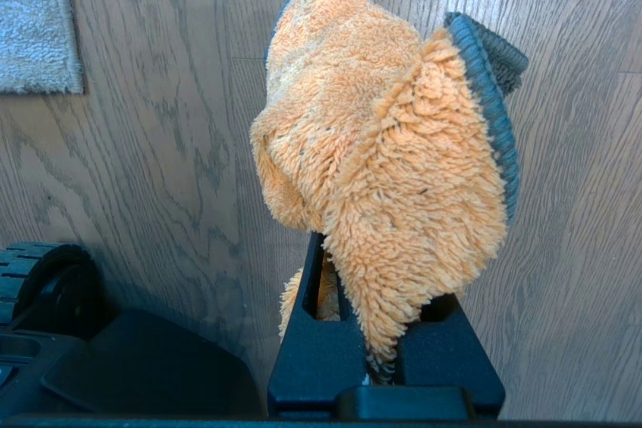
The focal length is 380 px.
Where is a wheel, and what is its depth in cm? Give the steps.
Pixel: (24, 266)
Edge pixels: (0, 250), (32, 300)
Size in pixels = sqrt((32 - 0)^2 + (300 - 250)^2) = 59 px
Real size ≈ 6.3 cm
Distance = focal length * real size / size in pixels = 380 * 6.3 / 59 = 40.6 cm
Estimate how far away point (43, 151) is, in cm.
42.6
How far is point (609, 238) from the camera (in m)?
0.457
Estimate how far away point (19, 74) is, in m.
0.365
